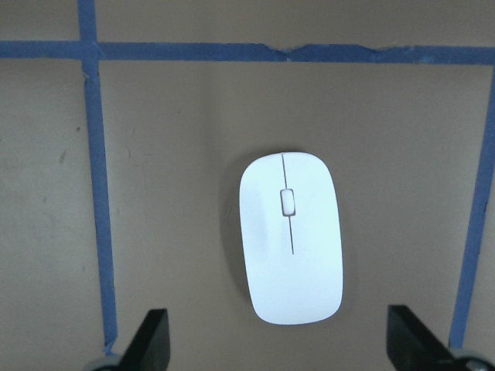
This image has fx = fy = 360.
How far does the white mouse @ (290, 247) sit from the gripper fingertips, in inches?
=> Distance from the claw tips to the white mouse @ (290, 247) is estimated at 2.2 inches.
